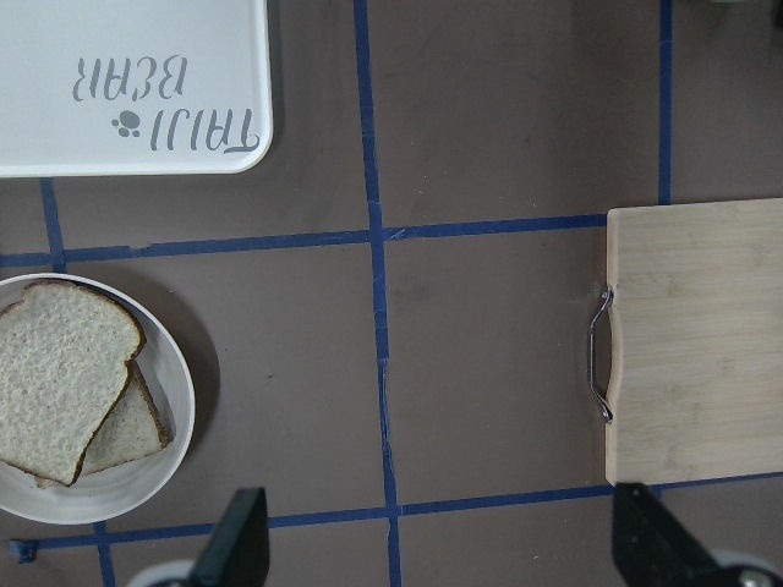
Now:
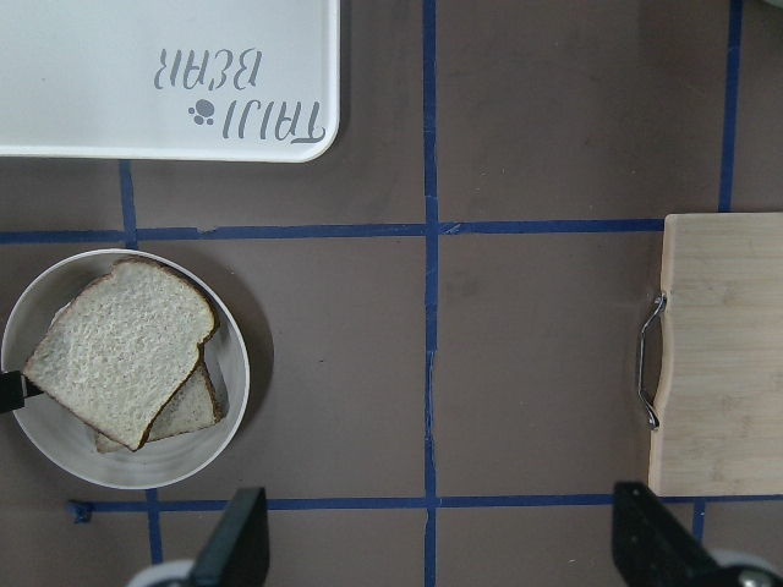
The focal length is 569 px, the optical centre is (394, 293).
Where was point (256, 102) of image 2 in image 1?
[184, 111]
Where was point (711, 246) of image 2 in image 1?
[653, 239]
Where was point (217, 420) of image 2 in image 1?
[163, 445]
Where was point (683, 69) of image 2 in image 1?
[617, 63]
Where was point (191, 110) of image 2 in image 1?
[115, 122]
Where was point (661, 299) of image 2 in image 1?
[607, 293]
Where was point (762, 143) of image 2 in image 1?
[698, 134]
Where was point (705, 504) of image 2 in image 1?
[661, 491]
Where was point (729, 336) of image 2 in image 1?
[675, 327]
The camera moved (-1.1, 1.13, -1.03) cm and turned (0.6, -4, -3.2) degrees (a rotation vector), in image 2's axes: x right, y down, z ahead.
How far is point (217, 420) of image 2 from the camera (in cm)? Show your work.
In image 1: (163, 445)
Lens distortion: small
With the camera's turn undone = (163, 445) rotated by (-0.6, 4, 3.2) degrees = (199, 436)
Shift in x = 199 - 217 = -18 px
Pixels from centre = 199 - 394 = -195 px
Depth = (focal length × move right - pixels from centre × move ahead) / shift = (569 × (-1.1) - (-195) × (-1.03)) / (-18) = (-625.9 - 200.85) / (-18) = -826.75 / (-18) = 45.9 cm
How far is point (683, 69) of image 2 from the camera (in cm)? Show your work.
In image 1: (617, 63)
Lens distortion: small
With the camera's turn undone = (617, 63) rotated by (-0.6, 4, 3.2) degrees = (676, 77)
Shift in y = 77 - 69 = 8 px, too small to triangulate
Estimated depth ≈ 44.3 cm
